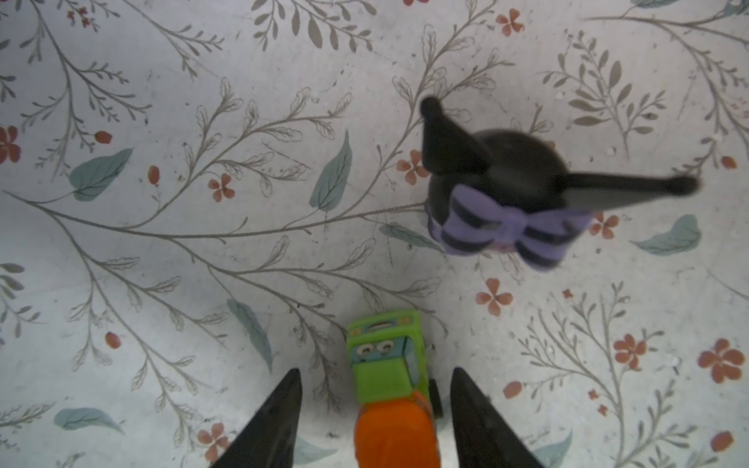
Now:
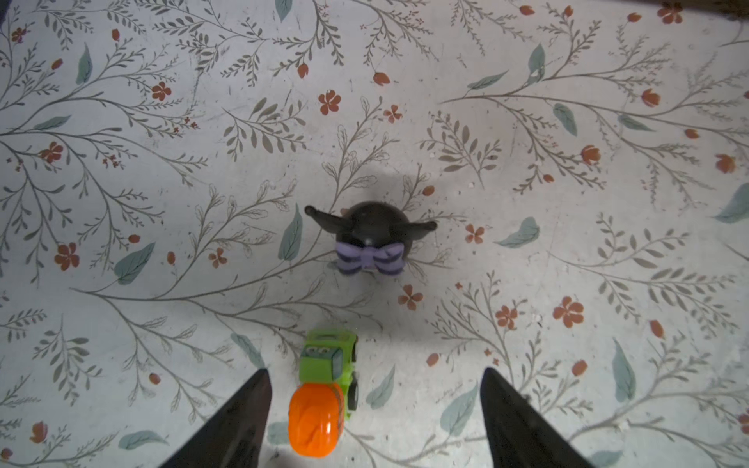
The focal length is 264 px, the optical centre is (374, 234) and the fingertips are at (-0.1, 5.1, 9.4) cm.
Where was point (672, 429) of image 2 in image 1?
out of view
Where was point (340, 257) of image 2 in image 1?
[463, 216]
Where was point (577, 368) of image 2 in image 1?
[719, 442]
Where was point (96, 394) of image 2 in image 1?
[29, 346]
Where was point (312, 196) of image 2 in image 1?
[371, 124]
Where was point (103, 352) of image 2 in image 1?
[44, 290]
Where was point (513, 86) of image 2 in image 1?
[700, 13]
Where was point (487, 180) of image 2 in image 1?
[636, 149]
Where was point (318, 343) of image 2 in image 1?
[372, 337]
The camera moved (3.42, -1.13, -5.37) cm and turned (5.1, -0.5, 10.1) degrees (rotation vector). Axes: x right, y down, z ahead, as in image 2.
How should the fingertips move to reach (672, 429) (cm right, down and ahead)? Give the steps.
Same point in image 1: out of view, so can't triangulate
Depth by eye ≈ 14.4 cm
Right of the camera ≈ 16.3 cm
Down from the camera ≈ 10.0 cm
Offset = (right, down, depth) - fingertips = (16.3, 10.0, 14.4) - (-0.1, 5.1, 9.4) = (16.4, 4.9, 5.0) cm
Between the fingers? no
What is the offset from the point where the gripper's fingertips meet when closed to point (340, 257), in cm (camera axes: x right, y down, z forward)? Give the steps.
Same point in image 1: (463, 216)
Lens distortion: small
Corrected for the turn = (463, 216) rotated by (-5.1, 0.5, -10.1) degrees = (463, 224)
Disparity in x = 463 - 340 = 123 px
Pixels from centre = 463 - 374 = 89 px
Depth = (focal length * move right - pixels from centre * move ahead) / disparity = (264 * 3.42 - 89 * (-5.37)) / 123 = (902.88 - (-477.93)) / 123 = 1380.81 / 123 = 11.2 cm
Right of the camera = (x - centre x) * depth / focal length = (340 - 374) * 11.2 / 264 = -1.4 cm
Down from the camera = (y - centre y) * depth / focal length = (257 - 234) * 11.2 / 264 = 1.0 cm
Offset = (right, down, depth) - fingertips = (-1.4, 1.0, 11.2) - (-0.1, 5.1, 9.4) = (-1.3, -4.1, 1.8) cm
Between the fingers? no
